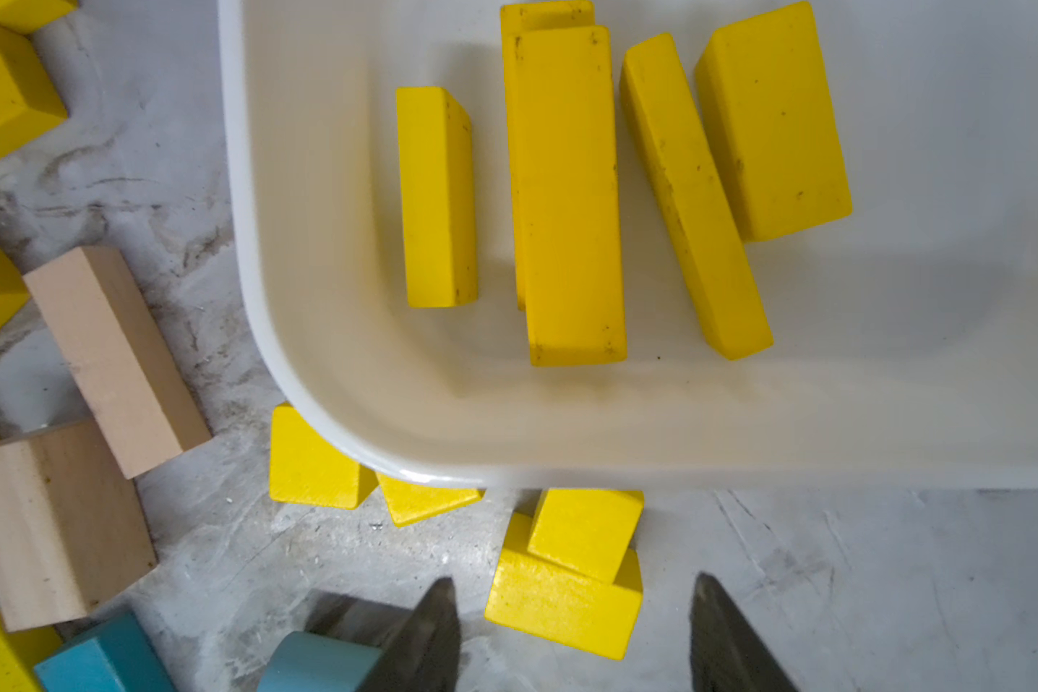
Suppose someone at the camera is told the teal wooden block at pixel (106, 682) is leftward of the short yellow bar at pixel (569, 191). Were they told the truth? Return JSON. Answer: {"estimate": "yes"}
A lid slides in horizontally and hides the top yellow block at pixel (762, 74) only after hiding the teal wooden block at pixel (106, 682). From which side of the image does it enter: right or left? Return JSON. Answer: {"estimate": "left"}
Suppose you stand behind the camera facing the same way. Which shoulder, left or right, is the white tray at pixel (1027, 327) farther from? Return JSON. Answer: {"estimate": "left"}
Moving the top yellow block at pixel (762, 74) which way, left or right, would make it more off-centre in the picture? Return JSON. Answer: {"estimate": "right"}
